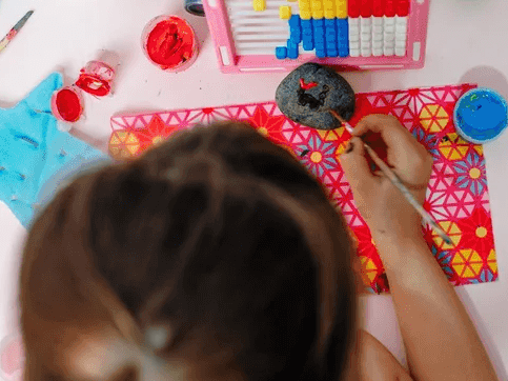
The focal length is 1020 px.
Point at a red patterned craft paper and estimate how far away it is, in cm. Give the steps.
Location: (321, 158)
Edge pixels: (115, 117), (489, 205)
Size in the image = sqrt((489 - 115)**2 + (205 - 117)**2) = 384 px
Physical size ~ 26.4 cm
Depth = focal length * physical size / size in the image = 1020 * 26.4 / 384 = 70.1 cm
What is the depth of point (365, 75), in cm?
70.6
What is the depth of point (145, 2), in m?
0.72
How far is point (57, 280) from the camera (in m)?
0.47
